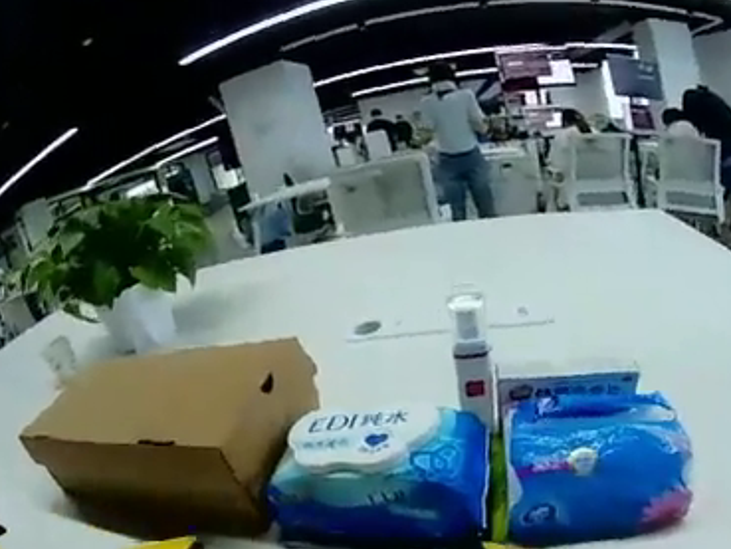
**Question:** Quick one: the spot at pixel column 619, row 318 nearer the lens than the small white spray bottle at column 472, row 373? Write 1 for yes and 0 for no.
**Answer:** 0

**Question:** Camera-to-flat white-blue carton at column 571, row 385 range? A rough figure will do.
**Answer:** About 11 inches from the camera.

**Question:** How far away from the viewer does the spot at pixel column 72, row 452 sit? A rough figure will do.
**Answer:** Around 11 inches.

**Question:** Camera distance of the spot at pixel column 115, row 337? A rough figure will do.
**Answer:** About 28 inches.

